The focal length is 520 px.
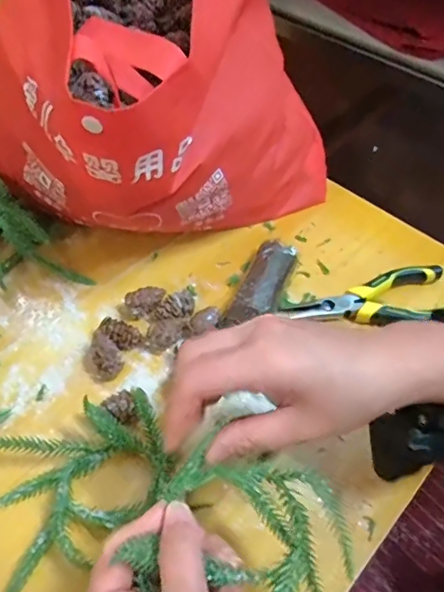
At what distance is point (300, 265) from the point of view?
1.607 ft

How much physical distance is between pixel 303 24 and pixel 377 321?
528mm

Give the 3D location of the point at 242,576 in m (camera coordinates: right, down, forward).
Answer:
(0.010, 0.130, 0.242)

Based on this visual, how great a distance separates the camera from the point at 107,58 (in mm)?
320

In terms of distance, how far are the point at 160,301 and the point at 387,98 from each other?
52.3 centimetres

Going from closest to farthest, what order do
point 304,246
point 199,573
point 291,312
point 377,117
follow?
point 199,573
point 291,312
point 304,246
point 377,117

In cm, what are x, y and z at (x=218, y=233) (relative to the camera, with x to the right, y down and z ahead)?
(-0.3, -6.3, 51.2)

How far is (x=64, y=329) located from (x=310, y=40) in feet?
1.890

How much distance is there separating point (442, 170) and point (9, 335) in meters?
0.688

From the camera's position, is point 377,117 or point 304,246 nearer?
point 304,246

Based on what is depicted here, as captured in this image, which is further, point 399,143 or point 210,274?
point 399,143

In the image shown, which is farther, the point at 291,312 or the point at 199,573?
the point at 291,312

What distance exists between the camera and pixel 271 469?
0.271m

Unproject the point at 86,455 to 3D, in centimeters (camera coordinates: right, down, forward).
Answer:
(-8.9, 10.6, 35.2)

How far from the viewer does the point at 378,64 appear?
695mm

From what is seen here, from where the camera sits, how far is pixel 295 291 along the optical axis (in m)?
0.470

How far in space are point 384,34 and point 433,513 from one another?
0.600m

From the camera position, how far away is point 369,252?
507 millimetres

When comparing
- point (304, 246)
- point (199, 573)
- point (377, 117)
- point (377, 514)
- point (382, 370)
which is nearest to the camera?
point (199, 573)

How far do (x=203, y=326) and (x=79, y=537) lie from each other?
0.551 ft

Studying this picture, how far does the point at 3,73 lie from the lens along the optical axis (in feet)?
1.312

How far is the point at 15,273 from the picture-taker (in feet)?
1.529

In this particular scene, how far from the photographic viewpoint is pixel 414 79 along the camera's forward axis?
0.674 metres
